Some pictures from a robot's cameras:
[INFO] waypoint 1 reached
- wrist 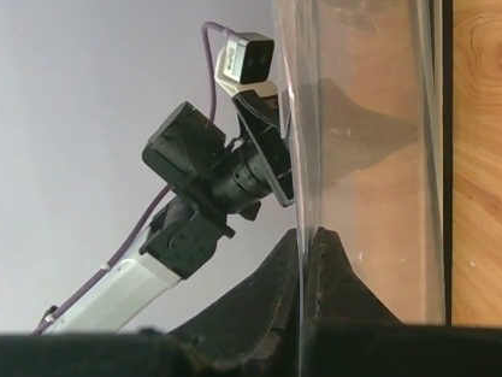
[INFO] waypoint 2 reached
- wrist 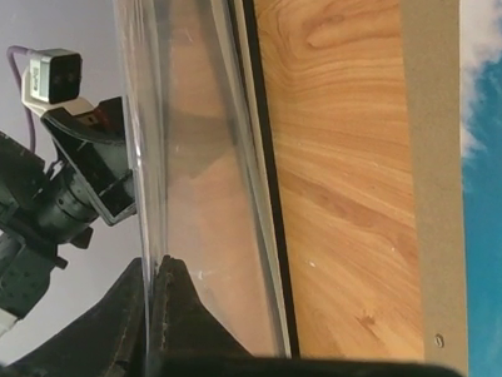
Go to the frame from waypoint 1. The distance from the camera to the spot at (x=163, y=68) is 87.7cm.
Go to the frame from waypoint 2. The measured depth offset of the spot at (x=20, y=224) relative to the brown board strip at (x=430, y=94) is 26.4cm.
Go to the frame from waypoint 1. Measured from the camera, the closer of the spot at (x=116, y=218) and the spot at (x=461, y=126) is the spot at (x=461, y=126).
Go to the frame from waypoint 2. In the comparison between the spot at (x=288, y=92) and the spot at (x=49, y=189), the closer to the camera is the spot at (x=288, y=92).
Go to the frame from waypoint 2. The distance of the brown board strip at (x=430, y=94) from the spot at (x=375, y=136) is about 5.4cm.
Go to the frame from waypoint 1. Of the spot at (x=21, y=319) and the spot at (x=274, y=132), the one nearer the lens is the spot at (x=274, y=132).
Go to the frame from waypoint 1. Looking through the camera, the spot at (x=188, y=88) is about 88.2cm away.
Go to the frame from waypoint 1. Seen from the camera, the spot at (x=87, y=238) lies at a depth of 95.2cm.
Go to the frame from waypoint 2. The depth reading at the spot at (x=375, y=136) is 25.6cm.
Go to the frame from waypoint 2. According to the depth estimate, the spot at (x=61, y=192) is 46.2cm from the camera.
